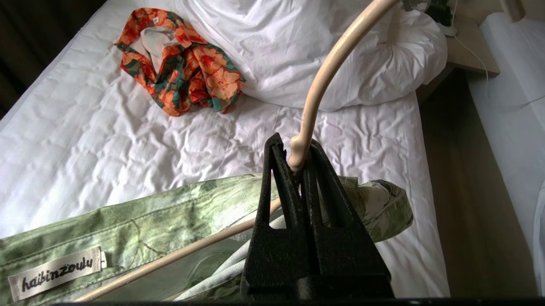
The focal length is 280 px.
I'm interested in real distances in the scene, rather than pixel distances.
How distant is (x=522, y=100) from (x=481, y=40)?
0.431m

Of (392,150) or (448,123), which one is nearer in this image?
(392,150)

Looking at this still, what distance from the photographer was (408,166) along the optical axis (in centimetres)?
80.4

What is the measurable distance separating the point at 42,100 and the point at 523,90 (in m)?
1.722

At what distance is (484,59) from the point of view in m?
1.305

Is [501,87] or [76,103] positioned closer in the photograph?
[76,103]

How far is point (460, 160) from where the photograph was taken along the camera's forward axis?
1.566m

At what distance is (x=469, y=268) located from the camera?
1.304 meters

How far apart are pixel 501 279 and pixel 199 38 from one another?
157.0 centimetres

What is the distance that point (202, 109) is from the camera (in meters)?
0.800

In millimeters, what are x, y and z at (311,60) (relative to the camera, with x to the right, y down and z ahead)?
(104, -258, 755)

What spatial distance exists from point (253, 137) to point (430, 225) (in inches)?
20.70

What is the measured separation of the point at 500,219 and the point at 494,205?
0.066 meters

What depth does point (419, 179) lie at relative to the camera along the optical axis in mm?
789

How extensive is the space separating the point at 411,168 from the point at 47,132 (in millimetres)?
981

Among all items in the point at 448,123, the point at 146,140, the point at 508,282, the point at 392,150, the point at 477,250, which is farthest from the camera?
the point at 448,123

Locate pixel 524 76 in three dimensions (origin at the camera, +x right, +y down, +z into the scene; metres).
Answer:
(1.085, -0.336, 1.172)

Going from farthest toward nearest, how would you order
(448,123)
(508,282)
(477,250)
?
(448,123) → (477,250) → (508,282)

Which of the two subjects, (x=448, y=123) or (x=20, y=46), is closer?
(x=20, y=46)

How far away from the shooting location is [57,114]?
716mm

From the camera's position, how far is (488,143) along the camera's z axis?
53.53 inches

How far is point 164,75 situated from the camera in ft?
2.491

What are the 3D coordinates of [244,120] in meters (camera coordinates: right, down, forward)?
(-0.085, -0.098, 0.807)
